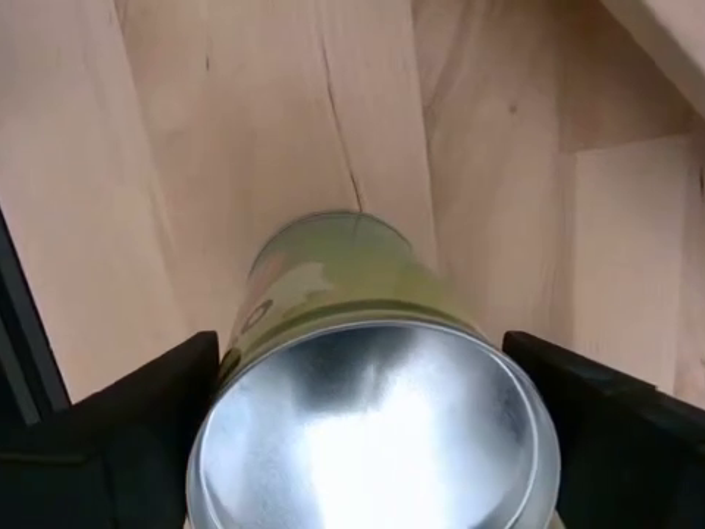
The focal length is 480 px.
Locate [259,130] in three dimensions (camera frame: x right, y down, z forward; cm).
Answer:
(-3.0, -4.4, 15.3)

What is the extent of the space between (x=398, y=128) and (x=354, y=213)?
0.103 ft

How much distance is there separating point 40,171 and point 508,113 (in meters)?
0.155

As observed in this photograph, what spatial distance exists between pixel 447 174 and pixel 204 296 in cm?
9.4

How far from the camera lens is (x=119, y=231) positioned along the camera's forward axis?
0.514 feet

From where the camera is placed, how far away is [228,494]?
0.082 meters

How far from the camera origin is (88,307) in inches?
6.41

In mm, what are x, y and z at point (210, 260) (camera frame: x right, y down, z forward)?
(-49, -1, 162)

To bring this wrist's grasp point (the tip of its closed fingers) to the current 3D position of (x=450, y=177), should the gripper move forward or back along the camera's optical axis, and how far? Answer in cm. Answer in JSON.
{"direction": "forward", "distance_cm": 5.4}

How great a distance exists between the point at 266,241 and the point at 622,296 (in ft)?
0.436

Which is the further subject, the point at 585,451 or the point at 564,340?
the point at 564,340

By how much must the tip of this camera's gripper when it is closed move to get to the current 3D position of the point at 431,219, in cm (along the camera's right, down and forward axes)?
(2.3, -3.5, 5.7)

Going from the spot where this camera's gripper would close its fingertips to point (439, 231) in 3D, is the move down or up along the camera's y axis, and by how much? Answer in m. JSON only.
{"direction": "up", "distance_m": 0.031}

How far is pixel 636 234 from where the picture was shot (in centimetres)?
17.6

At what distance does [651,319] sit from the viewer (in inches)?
7.33

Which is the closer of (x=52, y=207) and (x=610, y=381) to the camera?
(x=610, y=381)

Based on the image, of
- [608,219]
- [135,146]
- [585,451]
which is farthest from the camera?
[608,219]

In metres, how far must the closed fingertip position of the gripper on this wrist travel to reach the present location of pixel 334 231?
0.043

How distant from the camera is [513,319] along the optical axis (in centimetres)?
18.0

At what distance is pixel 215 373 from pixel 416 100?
10.7cm

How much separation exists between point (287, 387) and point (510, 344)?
51 mm

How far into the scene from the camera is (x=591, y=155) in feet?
0.545

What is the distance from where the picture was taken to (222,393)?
0.076 meters

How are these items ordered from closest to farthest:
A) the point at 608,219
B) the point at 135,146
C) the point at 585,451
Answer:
the point at 585,451
the point at 135,146
the point at 608,219

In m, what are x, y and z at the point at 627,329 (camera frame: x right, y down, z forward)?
(0.105, 0.025, 0.186)

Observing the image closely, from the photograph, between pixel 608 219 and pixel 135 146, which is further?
pixel 608 219

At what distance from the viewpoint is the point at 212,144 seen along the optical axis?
0.500 feet
